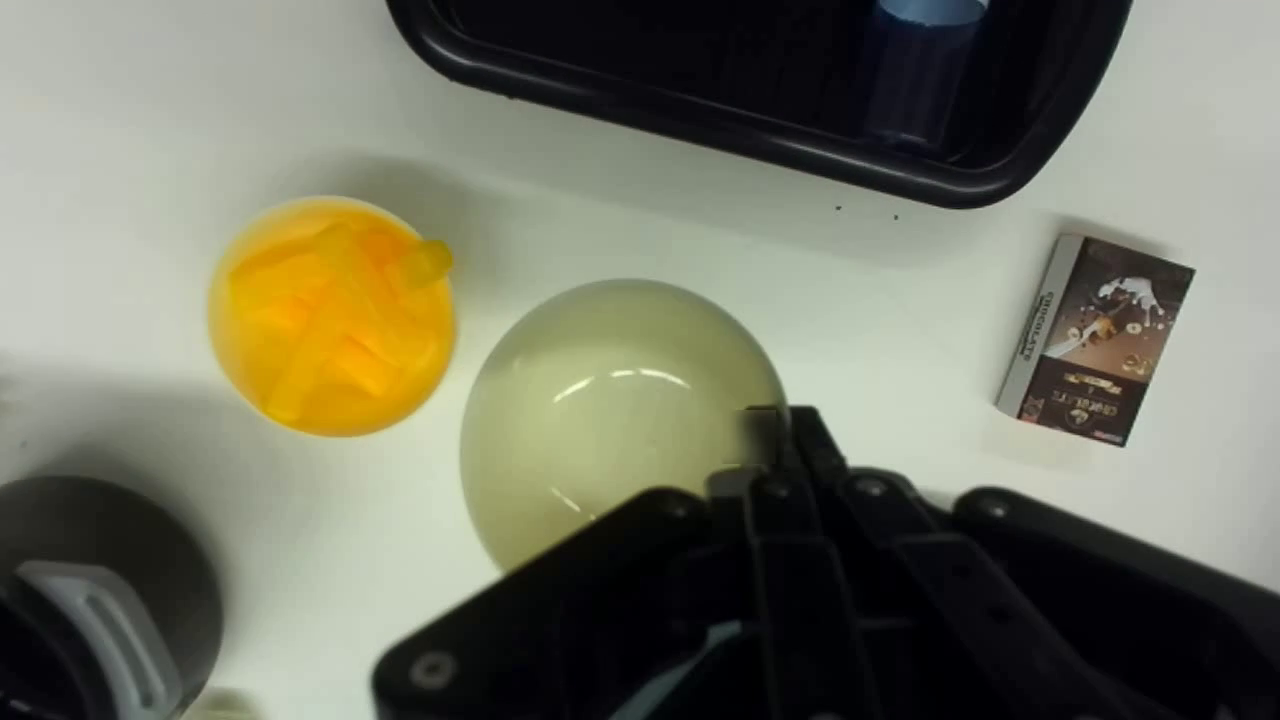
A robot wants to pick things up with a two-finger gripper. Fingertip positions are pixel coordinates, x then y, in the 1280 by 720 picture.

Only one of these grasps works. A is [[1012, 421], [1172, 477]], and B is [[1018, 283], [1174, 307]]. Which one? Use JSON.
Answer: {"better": "B", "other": "finger_hits_object"}

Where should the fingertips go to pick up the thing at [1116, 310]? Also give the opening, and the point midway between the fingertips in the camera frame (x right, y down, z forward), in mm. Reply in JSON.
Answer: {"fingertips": [[995, 305], [1164, 363]], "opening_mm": 81, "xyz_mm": [183, -11, 305]}

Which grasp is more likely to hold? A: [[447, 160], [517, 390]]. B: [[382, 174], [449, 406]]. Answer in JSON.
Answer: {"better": "B", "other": "slips"}

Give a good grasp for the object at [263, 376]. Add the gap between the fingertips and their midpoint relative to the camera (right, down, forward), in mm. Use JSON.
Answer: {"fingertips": [[341, 182], [424, 411]], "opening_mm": 90, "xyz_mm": [-96, -23, 276]}

